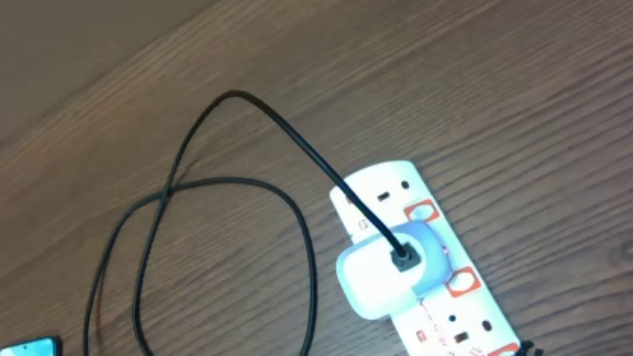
For this image, determine the depth of the surface at (470, 106). A rough figure will do. -> Somewhere near 39 centimetres.
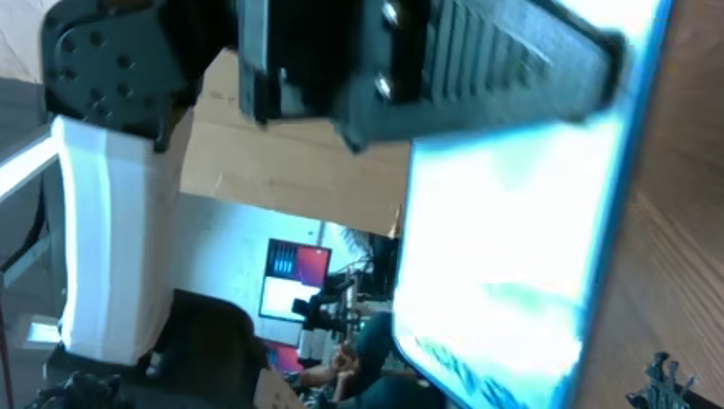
For this image, determine the depth of the surface at (356, 144). A rough figure will do. -> Somewhere near 16 centimetres.
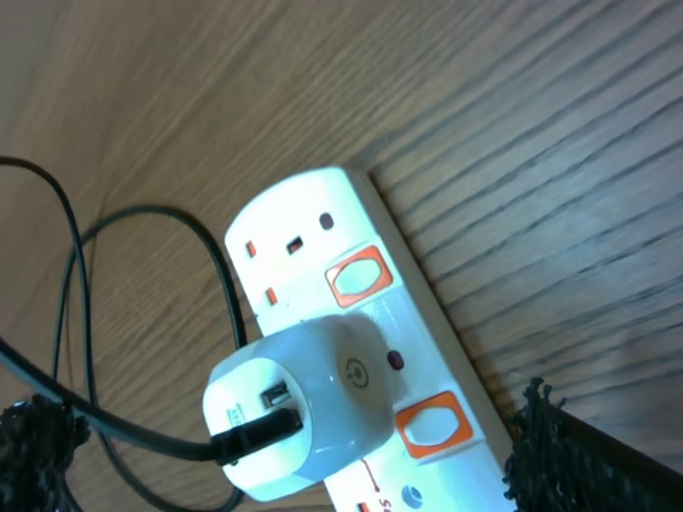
For this image, determine the depth of the surface at (30, 67). A rough figure will do. -> Somewhere near 37 centimetres.
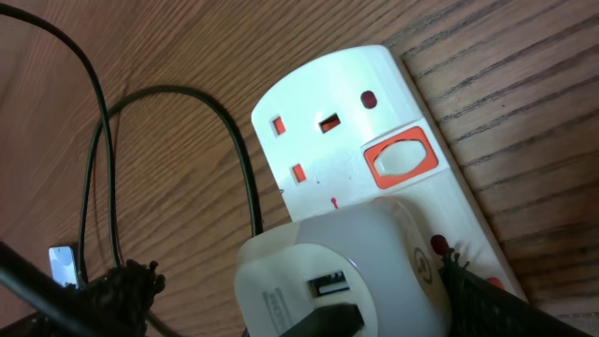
For this image, determine the depth of the surface at (184, 218). A rough figure will do. -> Somewhere near 22 centimetres.
